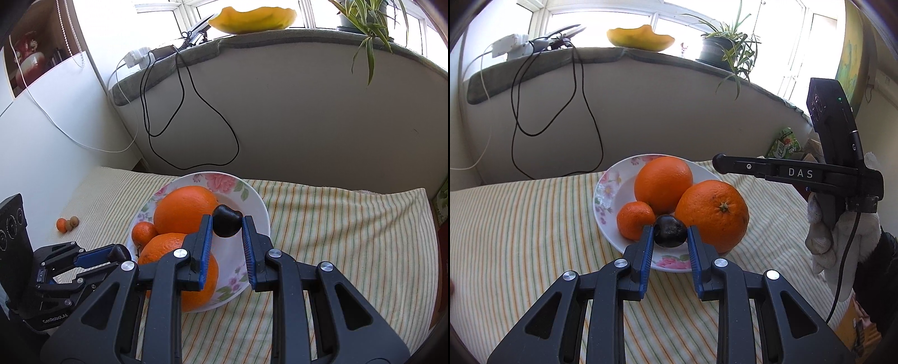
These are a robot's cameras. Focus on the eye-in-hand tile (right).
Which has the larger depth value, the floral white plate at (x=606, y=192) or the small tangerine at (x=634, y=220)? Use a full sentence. As for the floral white plate at (x=606, y=192) and the small tangerine at (x=634, y=220), the farther away is the floral white plate.
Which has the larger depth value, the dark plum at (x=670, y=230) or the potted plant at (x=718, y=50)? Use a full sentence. As for the dark plum at (x=670, y=230) and the potted plant at (x=718, y=50), the farther away is the potted plant.
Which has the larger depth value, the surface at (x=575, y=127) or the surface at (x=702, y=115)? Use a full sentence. As for the surface at (x=575, y=127) and the surface at (x=702, y=115), the farther away is the surface at (x=702, y=115).
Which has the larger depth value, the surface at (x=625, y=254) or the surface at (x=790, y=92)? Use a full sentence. As for the surface at (x=625, y=254) and the surface at (x=790, y=92), the farther away is the surface at (x=790, y=92).
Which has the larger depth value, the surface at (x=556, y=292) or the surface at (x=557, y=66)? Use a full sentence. As for the surface at (x=556, y=292) and the surface at (x=557, y=66), the farther away is the surface at (x=557, y=66).
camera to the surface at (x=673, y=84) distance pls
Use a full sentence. The surface at (x=673, y=84) sits 0.38 m from the camera.
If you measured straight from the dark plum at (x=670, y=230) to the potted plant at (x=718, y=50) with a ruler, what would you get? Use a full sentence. Measured point to point, the dark plum at (x=670, y=230) and the potted plant at (x=718, y=50) are 0.54 m apart.
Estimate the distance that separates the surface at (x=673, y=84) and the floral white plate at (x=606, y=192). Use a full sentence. The direct distance between the surface at (x=673, y=84) and the floral white plate at (x=606, y=192) works out to 0.34 m.
